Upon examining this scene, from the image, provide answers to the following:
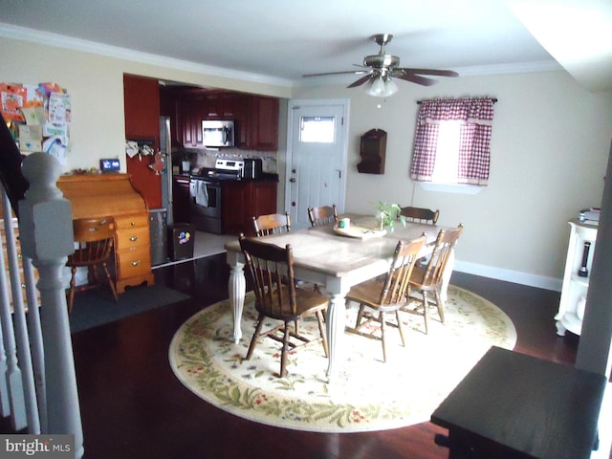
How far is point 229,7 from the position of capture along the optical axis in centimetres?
282

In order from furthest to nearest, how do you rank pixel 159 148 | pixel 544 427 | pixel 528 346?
pixel 159 148
pixel 528 346
pixel 544 427

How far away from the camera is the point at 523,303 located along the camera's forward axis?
13.3ft

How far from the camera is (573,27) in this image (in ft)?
6.37

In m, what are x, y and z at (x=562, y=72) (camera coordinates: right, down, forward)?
(2.50, -1.53, 4.18)

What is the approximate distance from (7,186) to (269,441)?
1.64 metres

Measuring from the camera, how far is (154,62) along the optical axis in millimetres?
4520

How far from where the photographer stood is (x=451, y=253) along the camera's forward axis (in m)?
3.51

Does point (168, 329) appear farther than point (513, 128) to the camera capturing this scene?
No

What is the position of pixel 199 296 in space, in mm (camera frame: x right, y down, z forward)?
(-987, 624, 3967)

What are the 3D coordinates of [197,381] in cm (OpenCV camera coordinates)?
(-65, 91, 257)

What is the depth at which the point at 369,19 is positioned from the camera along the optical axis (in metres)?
3.00

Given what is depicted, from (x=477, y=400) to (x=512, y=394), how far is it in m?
0.11

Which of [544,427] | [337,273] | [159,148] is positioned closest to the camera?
[544,427]

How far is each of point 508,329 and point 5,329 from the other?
336cm

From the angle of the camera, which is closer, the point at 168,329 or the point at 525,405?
the point at 525,405

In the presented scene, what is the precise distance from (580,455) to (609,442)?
522 millimetres

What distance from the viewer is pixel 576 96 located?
4.13 meters

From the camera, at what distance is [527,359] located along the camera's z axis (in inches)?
49.8

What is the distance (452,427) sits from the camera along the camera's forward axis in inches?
37.4

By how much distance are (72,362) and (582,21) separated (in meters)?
2.30

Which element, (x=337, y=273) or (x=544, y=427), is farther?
(x=337, y=273)

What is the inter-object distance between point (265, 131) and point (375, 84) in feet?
10.7
